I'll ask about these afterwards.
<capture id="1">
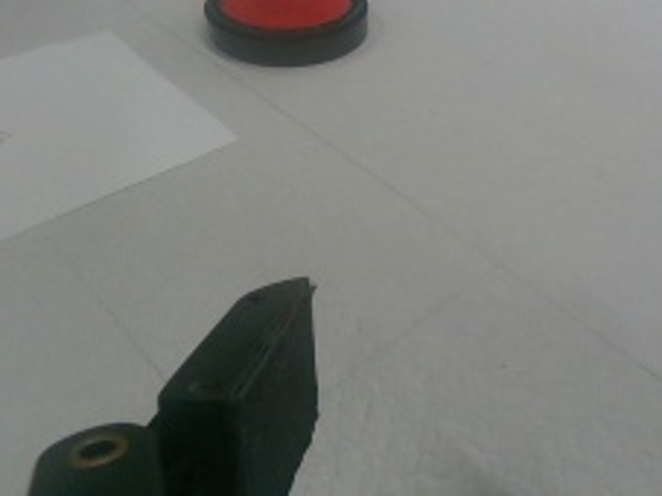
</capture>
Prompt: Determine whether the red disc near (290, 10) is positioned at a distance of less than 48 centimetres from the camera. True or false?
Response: true

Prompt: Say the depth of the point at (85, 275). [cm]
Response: 19 centimetres.

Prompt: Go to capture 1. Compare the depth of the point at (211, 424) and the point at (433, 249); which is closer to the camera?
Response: The point at (211, 424) is closer to the camera.

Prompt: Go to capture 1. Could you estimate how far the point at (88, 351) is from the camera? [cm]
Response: Close to 17 centimetres.

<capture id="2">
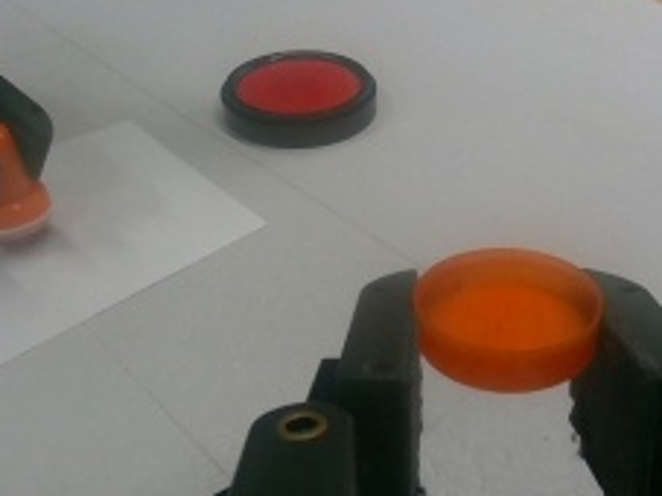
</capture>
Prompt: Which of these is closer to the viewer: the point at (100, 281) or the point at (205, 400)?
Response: The point at (205, 400).

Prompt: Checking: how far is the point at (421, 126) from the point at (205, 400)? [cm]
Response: That's roughly 16 centimetres.

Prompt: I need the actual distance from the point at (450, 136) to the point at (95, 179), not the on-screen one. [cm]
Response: Around 15 centimetres.

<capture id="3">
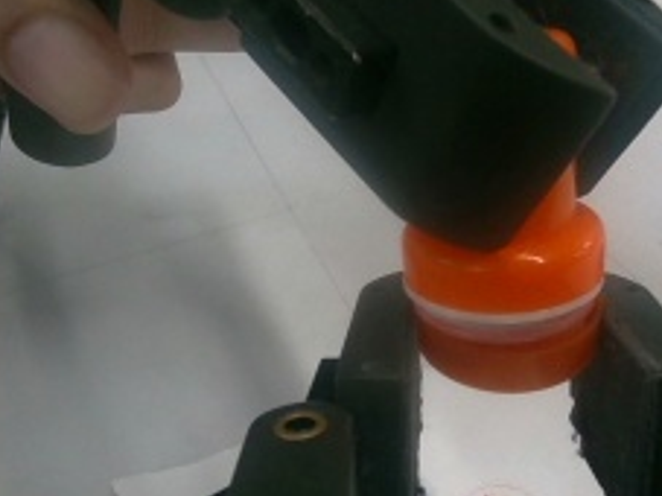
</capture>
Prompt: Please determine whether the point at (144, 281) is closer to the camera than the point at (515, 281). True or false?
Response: false

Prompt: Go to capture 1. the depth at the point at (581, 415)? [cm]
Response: About 14 centimetres from the camera.

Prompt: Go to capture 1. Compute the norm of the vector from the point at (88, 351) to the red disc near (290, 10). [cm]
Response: Approximately 17 centimetres.

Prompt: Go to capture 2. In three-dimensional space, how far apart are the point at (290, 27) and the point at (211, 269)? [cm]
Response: Around 20 centimetres, point to point.

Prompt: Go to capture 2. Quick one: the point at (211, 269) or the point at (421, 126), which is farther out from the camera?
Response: The point at (421, 126) is more distant.

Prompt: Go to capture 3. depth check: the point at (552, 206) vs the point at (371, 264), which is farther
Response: Looks like the point at (371, 264).

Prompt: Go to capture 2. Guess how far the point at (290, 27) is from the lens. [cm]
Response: Close to 38 centimetres.

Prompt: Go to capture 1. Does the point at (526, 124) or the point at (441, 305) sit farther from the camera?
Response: I'd go with the point at (526, 124).

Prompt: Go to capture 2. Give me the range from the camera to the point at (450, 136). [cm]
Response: The point at (450, 136) sits about 28 centimetres away.

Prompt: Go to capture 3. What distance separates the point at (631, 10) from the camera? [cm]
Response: Close to 7 centimetres.

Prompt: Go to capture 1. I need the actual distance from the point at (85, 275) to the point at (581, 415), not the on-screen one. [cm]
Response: They're about 14 centimetres apart.

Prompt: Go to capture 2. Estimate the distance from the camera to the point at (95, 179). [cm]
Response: Looks like 27 centimetres.

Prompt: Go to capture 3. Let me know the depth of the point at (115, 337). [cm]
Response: I'd estimate 21 centimetres.

